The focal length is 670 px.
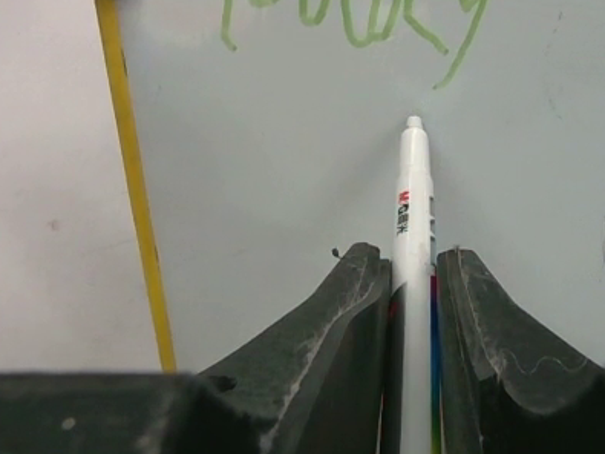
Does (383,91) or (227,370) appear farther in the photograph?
(383,91)

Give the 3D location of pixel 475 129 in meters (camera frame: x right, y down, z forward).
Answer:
(0.051, -0.029, 0.191)

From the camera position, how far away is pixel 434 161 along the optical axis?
0.199 m

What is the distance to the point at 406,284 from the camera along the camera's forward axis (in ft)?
0.425

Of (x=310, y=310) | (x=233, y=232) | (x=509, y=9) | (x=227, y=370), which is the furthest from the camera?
(x=233, y=232)

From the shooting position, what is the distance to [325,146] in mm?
207

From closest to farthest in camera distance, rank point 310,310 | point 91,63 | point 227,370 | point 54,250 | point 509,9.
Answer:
point 227,370, point 310,310, point 509,9, point 54,250, point 91,63

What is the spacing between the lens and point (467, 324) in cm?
9.3

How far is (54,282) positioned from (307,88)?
0.247m

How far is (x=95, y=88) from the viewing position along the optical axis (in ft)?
1.550

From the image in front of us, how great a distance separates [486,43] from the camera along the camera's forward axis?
0.178 metres

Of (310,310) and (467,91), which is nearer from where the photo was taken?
(310,310)

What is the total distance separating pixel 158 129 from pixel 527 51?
0.117 metres

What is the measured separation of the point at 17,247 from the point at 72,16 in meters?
0.196

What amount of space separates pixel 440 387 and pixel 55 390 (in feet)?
0.286

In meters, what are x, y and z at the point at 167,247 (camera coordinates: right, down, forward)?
(-0.045, 0.007, 0.241)

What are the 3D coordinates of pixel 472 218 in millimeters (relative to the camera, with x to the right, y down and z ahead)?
(54, -3, 205)

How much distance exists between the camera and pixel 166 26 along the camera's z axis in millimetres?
202

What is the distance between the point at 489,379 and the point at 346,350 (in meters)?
0.021

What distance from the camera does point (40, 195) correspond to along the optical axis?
429mm

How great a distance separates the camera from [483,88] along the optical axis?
0.605 feet

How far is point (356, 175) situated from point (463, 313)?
0.115 metres

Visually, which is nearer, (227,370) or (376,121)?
(227,370)
